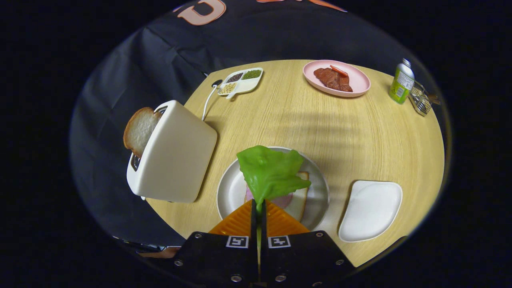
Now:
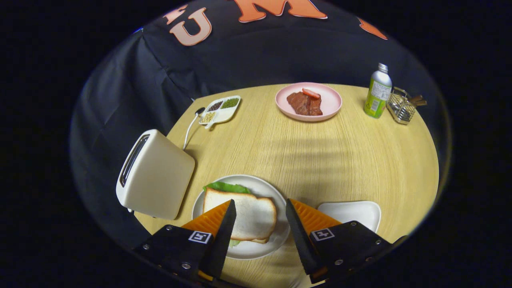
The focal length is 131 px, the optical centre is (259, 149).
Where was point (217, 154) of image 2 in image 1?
[242, 126]
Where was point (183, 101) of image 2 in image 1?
[196, 77]
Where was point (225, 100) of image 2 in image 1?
[245, 72]
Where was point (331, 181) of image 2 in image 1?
[363, 158]
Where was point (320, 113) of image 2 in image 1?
[350, 90]
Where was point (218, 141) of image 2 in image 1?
[241, 111]
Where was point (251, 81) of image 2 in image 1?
[270, 55]
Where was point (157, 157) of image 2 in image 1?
[175, 130]
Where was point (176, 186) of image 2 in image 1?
[197, 161]
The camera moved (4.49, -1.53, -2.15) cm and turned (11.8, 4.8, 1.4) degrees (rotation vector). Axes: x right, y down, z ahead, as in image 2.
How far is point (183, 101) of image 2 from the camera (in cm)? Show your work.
Match in image 1: (196, 77)
Lens distortion: too large to triangulate
Estimated depth ≈ 83.1 cm
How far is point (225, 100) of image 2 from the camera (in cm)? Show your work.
Match in image 1: (245, 72)
Lens distortion: too large to triangulate
Estimated depth ≈ 50.6 cm
